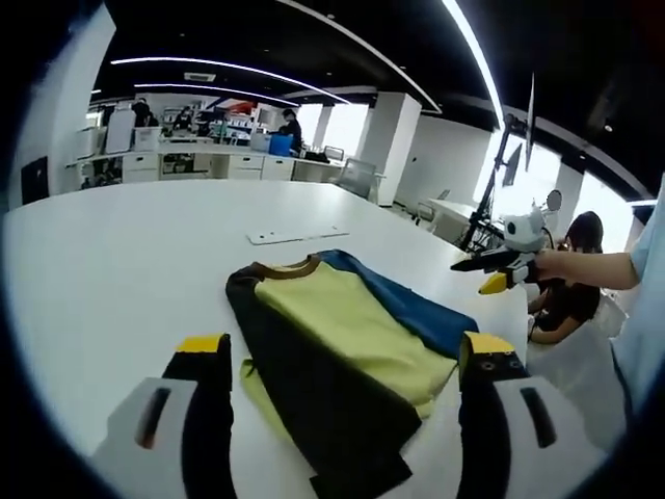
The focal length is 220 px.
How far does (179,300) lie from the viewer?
0.782ft

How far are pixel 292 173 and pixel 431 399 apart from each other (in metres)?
2.750

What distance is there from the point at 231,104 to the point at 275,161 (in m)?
4.410

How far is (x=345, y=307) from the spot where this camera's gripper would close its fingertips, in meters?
0.212

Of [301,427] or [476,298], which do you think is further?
[476,298]

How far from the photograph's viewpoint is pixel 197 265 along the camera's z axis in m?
0.321

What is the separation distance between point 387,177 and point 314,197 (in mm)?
3698

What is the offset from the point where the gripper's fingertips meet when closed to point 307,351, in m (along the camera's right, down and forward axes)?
(-0.037, 0.069, 0.096)

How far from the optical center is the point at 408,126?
3.959m

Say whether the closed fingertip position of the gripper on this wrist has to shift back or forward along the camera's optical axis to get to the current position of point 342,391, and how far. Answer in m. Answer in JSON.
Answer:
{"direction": "forward", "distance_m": 0.055}

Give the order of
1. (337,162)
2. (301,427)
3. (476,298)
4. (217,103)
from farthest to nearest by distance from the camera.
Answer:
1. (217,103)
2. (337,162)
3. (476,298)
4. (301,427)

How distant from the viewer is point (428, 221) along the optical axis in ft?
9.658

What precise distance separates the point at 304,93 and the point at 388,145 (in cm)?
321.9

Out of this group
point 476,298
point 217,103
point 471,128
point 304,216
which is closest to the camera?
point 476,298

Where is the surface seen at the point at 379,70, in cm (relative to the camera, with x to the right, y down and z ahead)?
(66.3, -312.3, 297.6)

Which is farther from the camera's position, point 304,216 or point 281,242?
point 304,216

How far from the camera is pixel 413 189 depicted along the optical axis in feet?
16.042

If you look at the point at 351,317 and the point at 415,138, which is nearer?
the point at 351,317

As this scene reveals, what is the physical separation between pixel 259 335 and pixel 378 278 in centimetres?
25.6

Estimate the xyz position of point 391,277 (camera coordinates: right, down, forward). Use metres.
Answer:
(0.108, 0.073, 0.478)

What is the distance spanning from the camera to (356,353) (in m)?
0.235

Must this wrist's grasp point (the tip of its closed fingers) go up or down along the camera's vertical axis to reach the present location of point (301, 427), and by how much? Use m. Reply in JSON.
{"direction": "down", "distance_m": 0.109}

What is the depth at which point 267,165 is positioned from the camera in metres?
2.214

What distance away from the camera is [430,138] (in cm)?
437.7

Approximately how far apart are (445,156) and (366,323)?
197.55 inches

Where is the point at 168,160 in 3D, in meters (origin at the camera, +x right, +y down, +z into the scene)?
(-3.458, -1.665, 3.090)

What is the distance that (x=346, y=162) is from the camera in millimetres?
3055
